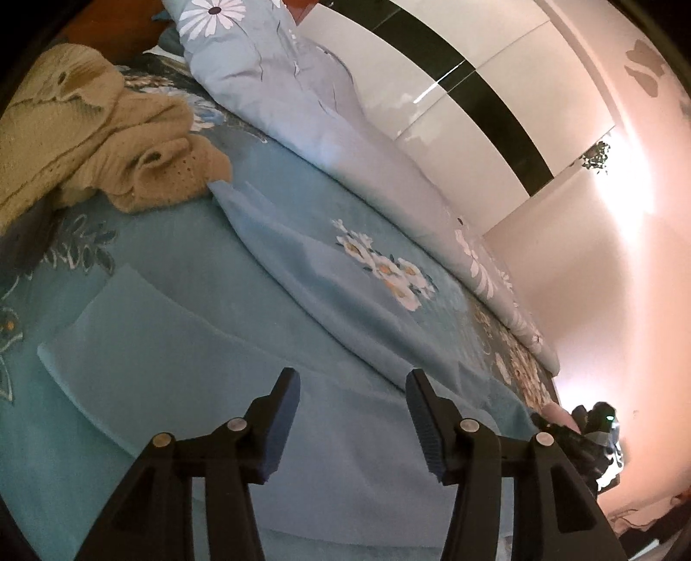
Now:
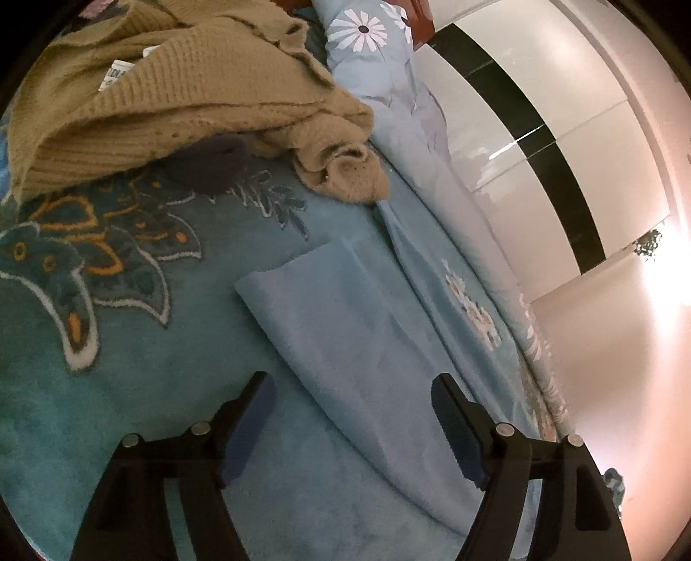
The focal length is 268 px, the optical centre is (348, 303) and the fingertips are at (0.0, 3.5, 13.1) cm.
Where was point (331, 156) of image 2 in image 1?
[135, 169]
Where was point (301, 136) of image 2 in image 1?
[86, 174]
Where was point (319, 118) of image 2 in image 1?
[108, 142]
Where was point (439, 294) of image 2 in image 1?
[305, 271]
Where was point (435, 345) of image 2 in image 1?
[305, 332]
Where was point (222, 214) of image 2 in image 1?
[36, 288]
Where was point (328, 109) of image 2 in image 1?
[120, 127]
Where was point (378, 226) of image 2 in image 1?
[220, 215]
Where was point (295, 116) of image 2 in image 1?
[77, 158]
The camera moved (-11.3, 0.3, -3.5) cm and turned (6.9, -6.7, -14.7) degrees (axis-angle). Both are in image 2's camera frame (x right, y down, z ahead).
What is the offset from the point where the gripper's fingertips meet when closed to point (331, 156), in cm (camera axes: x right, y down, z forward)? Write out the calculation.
Match in image 1: (135, 169)
Lens distortion: too large to triangulate
Estimated depth ≈ 21.4 cm
Right of the camera ≈ -1.5 cm
Down from the camera ≈ -13.3 cm
From the fingertips = (right, down, depth) − fingertips = (-1.5, -13.3, 21.4) − (0.0, 3.5, 13.1) = (-1.5, -16.8, 8.3) cm
Between the fingers? no
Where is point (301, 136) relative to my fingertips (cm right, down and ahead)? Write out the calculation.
Match in image 1: (86, 174)
Lens distortion: too large to triangulate
Estimated depth ≈ 17.0 cm
Right of the camera ≈ -3.6 cm
Down from the camera ≈ -12.6 cm
From the fingertips = (right, down, depth) − fingertips = (-3.6, -12.6, 17.0) − (0.0, 3.5, 13.1) = (-3.6, -16.1, 3.9) cm
Between the fingers? no
